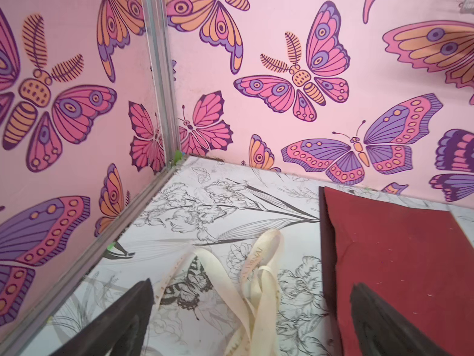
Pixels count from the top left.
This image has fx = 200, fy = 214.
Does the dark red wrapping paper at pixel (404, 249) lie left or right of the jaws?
right
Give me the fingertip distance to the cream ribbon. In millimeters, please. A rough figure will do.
171 millimeters
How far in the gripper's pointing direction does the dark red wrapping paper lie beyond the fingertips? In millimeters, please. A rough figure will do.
203 millimeters
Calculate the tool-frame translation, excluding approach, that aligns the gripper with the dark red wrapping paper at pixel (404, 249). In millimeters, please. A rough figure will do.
right: 275 millimeters, down: 178 millimeters
